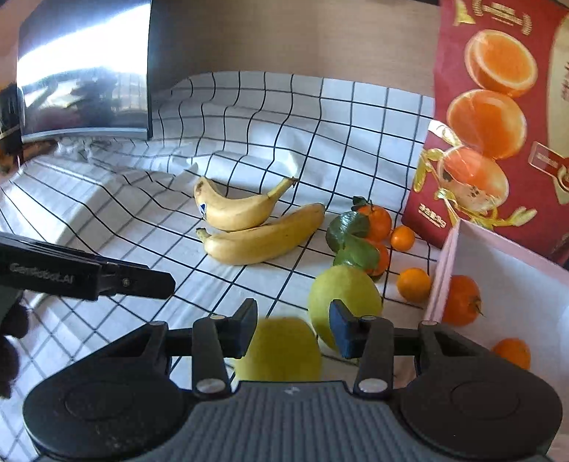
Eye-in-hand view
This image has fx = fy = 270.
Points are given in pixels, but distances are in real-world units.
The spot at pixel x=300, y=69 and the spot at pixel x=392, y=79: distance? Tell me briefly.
Estimated: 13.3 centimeters.
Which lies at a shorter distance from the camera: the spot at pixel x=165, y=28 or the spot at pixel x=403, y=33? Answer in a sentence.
The spot at pixel x=403, y=33 is closer to the camera.
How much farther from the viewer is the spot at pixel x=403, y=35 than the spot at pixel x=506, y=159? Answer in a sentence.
The spot at pixel x=403, y=35 is 6.2 centimeters farther back.
